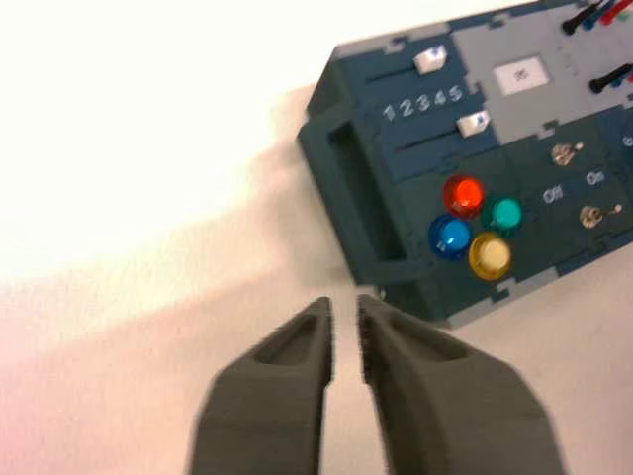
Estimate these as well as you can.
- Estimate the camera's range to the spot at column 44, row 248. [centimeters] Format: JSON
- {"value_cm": 31.6}
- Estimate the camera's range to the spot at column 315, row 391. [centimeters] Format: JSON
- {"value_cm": 7.7}
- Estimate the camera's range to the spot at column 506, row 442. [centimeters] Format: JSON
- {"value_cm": 6.9}
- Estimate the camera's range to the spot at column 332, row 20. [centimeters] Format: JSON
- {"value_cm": 41.0}
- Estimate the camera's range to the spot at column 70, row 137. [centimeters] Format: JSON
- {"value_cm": 33.4}
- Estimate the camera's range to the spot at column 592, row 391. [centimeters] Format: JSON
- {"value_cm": 40.7}
